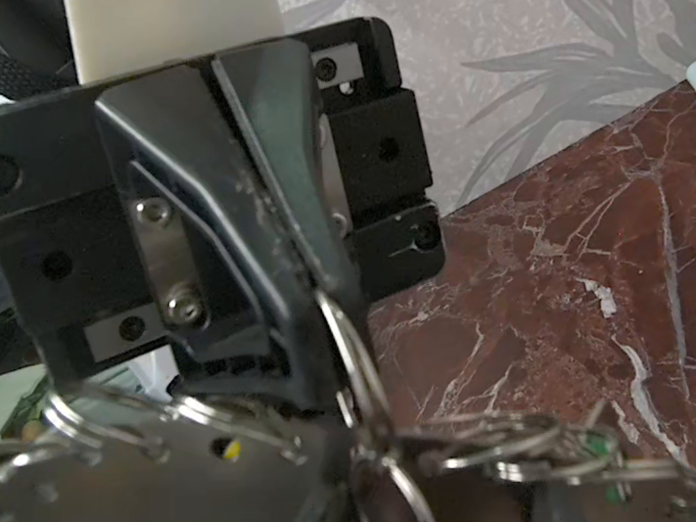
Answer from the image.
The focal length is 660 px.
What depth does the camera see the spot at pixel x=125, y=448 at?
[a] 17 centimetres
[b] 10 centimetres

b

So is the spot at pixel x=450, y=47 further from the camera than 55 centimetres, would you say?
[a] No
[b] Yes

b

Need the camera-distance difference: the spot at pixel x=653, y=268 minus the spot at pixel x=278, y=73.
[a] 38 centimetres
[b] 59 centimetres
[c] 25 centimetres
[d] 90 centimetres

a

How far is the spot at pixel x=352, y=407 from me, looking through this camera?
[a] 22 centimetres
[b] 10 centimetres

b

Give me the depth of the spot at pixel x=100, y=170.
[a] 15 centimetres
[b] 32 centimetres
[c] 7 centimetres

a

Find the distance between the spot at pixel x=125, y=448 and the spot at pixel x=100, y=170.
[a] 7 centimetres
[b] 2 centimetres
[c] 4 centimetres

a

